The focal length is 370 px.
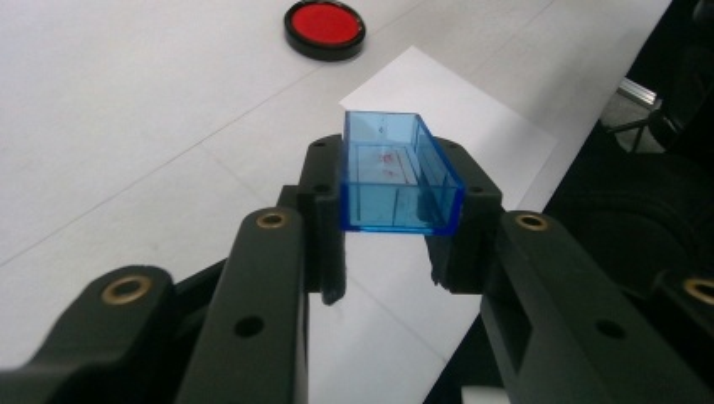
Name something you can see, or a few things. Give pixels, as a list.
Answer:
- clear blue cap (396, 172)

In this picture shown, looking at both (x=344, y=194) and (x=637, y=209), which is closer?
(x=344, y=194)

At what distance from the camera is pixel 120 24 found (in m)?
0.282

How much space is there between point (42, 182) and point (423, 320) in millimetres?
227

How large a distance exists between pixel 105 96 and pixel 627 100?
165.9cm

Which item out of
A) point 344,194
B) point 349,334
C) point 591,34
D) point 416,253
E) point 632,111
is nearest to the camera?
point 344,194

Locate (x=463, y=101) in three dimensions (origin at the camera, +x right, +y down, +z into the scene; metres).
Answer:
(0.089, -0.081, 0.297)

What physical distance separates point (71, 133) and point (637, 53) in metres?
0.512

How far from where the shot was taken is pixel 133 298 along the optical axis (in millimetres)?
56

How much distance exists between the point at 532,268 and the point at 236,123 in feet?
0.741

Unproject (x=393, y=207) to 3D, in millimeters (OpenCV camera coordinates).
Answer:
(9, 2, 85)

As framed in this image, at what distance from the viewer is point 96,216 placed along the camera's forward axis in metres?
0.200

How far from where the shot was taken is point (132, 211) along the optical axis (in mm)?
204

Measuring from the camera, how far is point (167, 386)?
0.184 feet

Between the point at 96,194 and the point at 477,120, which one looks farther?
the point at 477,120

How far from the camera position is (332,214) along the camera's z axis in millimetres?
83

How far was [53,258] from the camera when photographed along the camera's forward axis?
184mm

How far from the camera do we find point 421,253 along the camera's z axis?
220 mm
